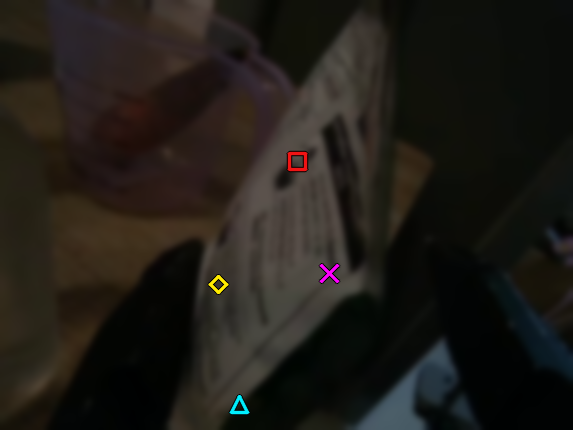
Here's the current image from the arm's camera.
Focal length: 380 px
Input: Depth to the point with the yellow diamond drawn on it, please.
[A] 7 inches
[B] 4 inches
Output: [B]
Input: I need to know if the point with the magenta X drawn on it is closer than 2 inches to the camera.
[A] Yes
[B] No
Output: [B]
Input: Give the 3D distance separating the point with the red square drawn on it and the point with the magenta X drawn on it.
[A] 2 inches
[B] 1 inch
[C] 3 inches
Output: [A]
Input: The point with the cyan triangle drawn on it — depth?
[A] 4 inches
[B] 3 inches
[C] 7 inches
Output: [B]
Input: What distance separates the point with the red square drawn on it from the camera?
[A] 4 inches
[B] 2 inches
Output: [A]
